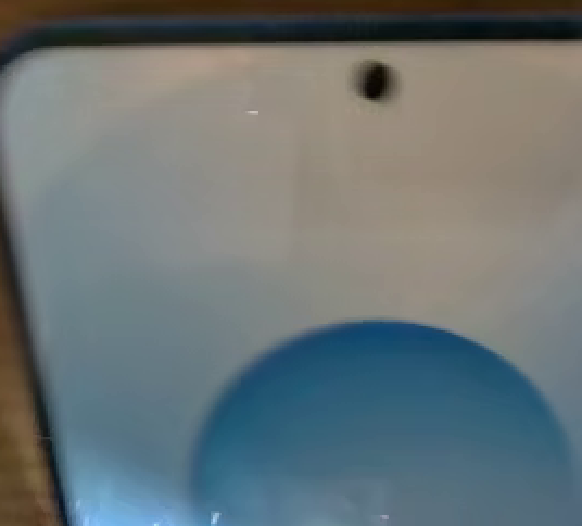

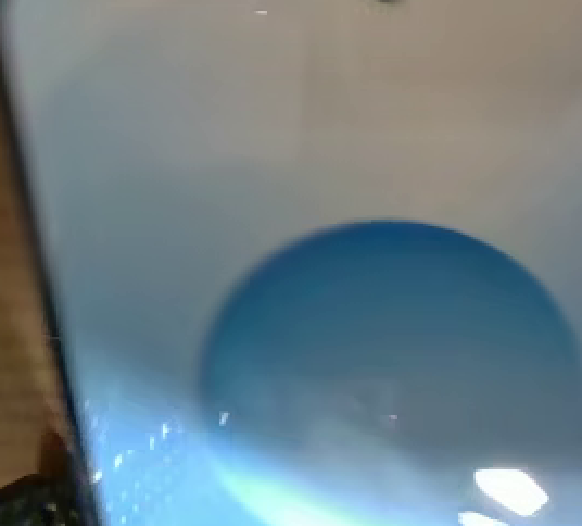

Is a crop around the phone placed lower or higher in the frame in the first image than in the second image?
Lower.

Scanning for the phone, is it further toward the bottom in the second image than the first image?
No.

